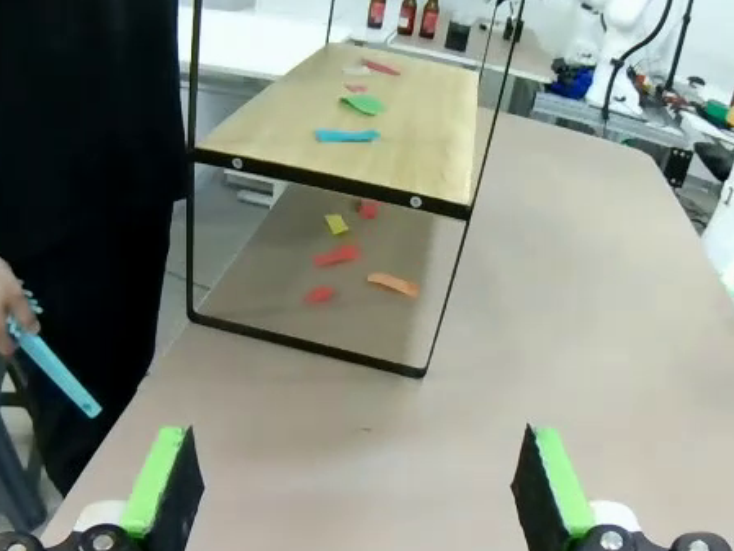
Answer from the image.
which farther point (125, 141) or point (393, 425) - point (125, 141)
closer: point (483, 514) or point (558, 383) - point (483, 514)
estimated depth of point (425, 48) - 2006 millimetres
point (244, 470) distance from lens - 379 millimetres
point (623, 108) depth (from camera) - 1918 millimetres
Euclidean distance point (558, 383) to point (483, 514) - 165 millimetres
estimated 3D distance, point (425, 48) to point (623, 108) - 739 millimetres
